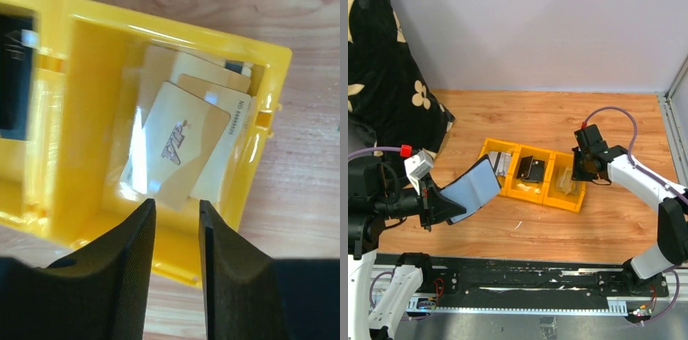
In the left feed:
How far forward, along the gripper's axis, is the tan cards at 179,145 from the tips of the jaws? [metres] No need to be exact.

That'd be 0.07 m.

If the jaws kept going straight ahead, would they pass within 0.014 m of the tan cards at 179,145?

No

